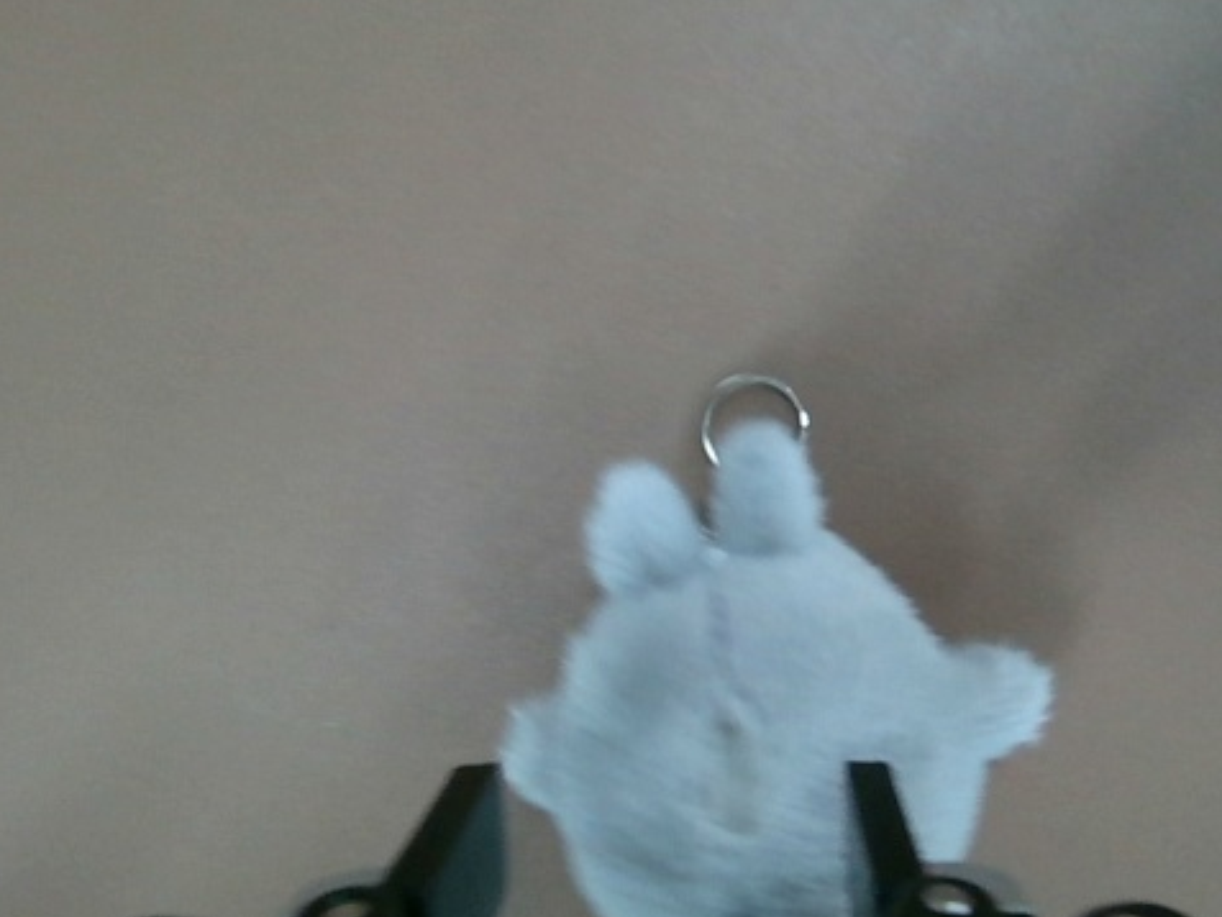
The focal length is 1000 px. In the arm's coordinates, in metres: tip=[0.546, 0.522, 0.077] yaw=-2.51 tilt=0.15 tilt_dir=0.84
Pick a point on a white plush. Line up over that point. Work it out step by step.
White plush: pixel (757, 700)
Going straight down, the gripper lands at: (687, 764)
Gap right in the image ≈ 0.012 m
Gap up in the image ≈ 0.011 m
Image right, in the arm's axes = (cos(yaw), sin(yaw)) = (cos(-2.51), sin(-2.51)) = (-0.807, -0.590)
Image up, in the arm's axes = (-sin(yaw), cos(yaw)) = (0.590, -0.807)
Move = gap right · image right + gap up · image up = 0.012 · (-0.807, -0.590) + 0.011 · (0.590, -0.807) = (-0.003, -0.016) m
New position = tip + move = (0.546, 0.522) + (-0.003, -0.016) = (0.543, 0.506) m
Length of the move = √((-0.003)² + (-0.016)²) = 0.016 m
Lined up to begin with (within 0.02 m)? 0.016 < 0.02, so yes
